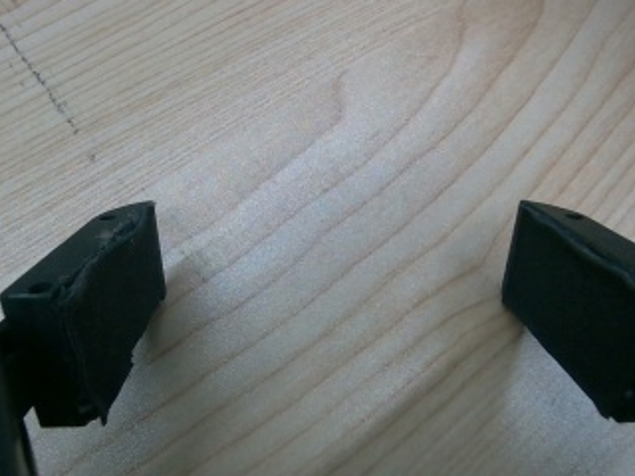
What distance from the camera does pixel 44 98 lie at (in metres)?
0.120

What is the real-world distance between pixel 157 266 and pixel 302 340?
3.5cm

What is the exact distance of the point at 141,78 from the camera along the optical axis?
12.5 centimetres

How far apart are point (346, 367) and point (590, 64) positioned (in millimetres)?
119

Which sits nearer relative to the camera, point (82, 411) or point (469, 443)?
point (82, 411)

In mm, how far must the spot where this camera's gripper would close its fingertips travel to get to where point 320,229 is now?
9

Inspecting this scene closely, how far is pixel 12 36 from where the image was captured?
130 mm

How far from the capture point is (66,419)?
6.3cm

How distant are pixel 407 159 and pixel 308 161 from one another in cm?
2.7

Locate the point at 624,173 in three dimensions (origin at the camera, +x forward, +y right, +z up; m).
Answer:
(0.117, 0.082, 0.017)

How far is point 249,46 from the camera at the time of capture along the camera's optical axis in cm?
13.1

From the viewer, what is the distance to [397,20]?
0.138m

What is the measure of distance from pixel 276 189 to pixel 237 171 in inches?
0.47

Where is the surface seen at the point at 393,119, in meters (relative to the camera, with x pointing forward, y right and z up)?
(0.122, 0.021, 0.033)

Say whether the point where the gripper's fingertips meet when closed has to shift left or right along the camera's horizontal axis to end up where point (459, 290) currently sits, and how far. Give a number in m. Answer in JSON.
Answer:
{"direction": "right", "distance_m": 0.026}

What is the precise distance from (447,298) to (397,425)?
0.100 ft

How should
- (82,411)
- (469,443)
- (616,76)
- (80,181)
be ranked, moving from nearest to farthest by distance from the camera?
(82,411) < (469,443) < (80,181) < (616,76)

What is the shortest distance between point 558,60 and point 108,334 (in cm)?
14.4

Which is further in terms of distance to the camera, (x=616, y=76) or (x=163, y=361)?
(x=616, y=76)

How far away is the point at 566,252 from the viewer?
75 millimetres

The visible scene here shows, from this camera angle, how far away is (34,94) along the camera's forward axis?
0.121 metres

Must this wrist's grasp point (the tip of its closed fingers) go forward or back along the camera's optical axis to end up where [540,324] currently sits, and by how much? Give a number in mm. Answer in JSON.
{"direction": "back", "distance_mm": 29}

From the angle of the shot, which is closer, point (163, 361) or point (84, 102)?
point (163, 361)

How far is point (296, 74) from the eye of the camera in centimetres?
12.7

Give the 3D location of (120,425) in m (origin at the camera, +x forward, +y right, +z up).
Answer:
(0.087, -0.041, -0.039)

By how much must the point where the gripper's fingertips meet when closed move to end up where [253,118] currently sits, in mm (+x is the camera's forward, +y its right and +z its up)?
(8, -25, 36)

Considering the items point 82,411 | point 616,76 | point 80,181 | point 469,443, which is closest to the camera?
point 82,411
